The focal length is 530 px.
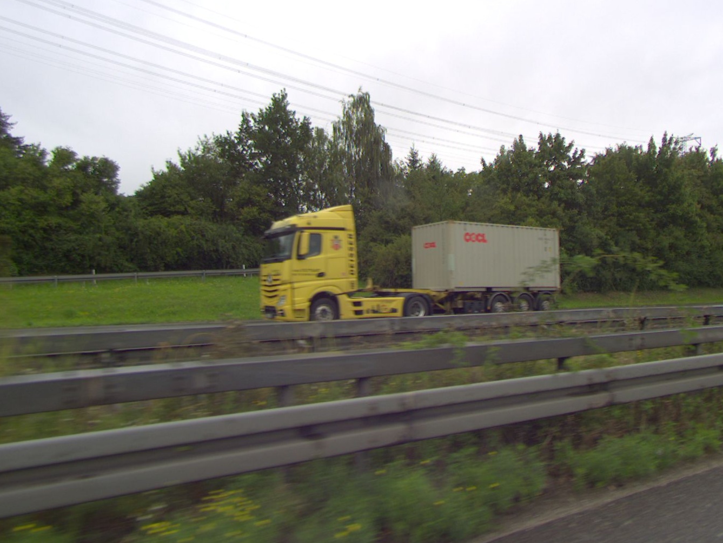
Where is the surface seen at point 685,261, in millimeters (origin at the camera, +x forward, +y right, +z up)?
(45953, 28183, 843)

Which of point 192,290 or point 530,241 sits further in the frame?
point 192,290

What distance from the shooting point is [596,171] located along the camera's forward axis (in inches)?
1815

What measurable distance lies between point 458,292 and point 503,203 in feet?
64.3

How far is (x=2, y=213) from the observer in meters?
34.5

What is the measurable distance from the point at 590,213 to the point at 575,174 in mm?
3322

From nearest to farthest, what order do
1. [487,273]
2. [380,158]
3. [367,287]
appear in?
[367,287], [487,273], [380,158]

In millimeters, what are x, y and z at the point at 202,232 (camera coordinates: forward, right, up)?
(43147, -12874, 3013)

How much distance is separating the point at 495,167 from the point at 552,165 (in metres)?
5.46

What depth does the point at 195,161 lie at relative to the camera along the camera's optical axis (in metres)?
48.4

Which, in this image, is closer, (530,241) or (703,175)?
(530,241)

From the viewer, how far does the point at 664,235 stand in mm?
44760

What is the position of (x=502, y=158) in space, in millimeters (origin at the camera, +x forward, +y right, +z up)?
(43634, 11625, 8941)

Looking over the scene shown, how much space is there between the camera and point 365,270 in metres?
18.0

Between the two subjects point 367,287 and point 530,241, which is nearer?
point 367,287

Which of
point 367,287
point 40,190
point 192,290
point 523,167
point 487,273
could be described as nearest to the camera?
point 367,287

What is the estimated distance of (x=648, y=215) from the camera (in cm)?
4623

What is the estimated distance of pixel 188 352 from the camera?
458 centimetres

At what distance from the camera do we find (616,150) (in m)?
50.5

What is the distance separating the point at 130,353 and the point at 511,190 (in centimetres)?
4066

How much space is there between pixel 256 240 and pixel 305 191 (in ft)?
30.3

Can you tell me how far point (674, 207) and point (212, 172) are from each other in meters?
40.9

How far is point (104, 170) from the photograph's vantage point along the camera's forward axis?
42218 millimetres
